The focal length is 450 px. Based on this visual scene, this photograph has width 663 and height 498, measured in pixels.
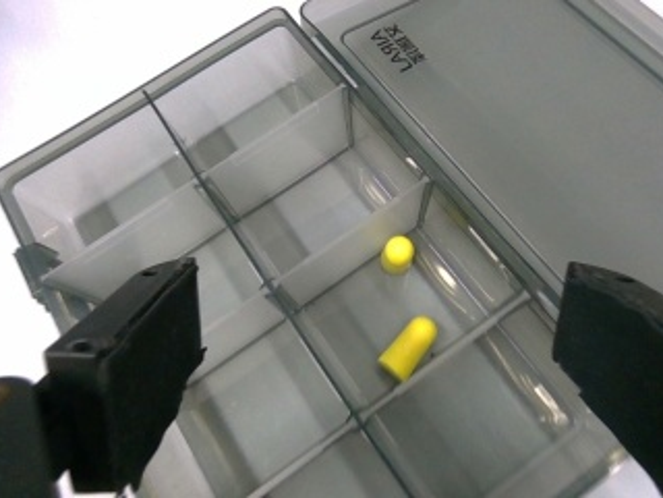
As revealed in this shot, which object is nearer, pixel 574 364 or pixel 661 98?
pixel 574 364

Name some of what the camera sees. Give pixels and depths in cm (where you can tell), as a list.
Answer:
- compartment box [104, 175]: 19.4 cm
- smoky-grey clear box [208, 135]

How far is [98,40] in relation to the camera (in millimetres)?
239

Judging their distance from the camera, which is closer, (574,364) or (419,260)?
(574,364)

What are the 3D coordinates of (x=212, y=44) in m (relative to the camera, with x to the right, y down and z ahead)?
(-0.048, -0.082, 0.180)

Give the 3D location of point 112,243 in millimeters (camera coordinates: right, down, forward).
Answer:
(-76, -2, 157)

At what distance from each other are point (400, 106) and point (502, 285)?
84 mm

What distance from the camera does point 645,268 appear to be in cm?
17.0

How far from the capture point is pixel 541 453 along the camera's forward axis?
0.16 m

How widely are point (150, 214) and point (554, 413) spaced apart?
159mm

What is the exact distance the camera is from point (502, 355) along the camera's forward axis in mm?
167

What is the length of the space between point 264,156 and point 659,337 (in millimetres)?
135

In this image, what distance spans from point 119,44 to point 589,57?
9.16 inches

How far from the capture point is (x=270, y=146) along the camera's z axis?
6.57 inches

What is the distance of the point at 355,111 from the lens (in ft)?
0.58

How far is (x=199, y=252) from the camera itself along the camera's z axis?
19.3 cm

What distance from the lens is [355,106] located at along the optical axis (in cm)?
17.4
